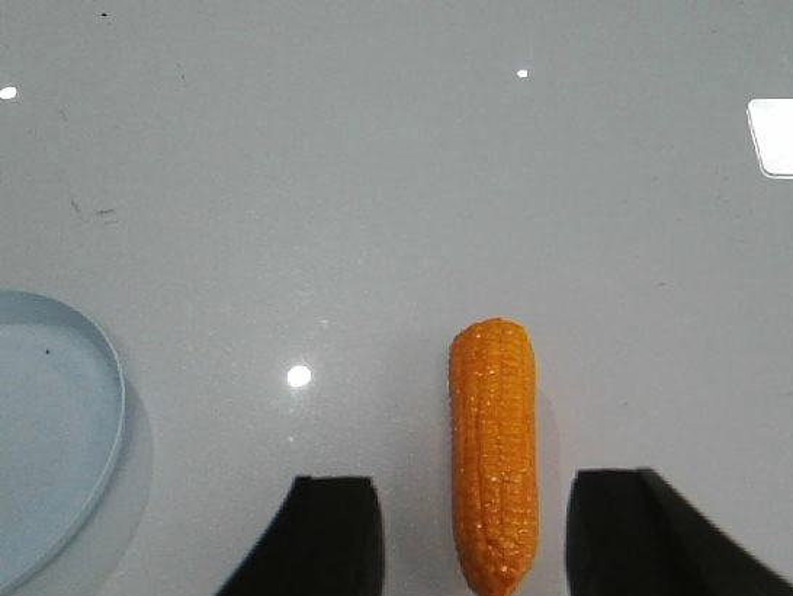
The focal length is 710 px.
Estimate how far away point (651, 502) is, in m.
0.102
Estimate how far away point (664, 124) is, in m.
0.499
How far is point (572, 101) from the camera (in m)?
0.514
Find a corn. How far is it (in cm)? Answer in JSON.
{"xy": [491, 364], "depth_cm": 34.3}
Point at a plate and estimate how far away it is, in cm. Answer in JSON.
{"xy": [63, 388], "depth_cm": 39.1}
